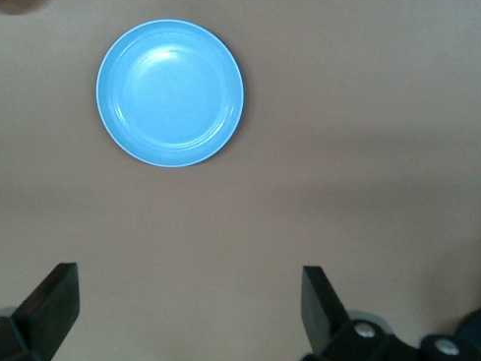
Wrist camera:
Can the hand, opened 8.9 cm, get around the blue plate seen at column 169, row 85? No
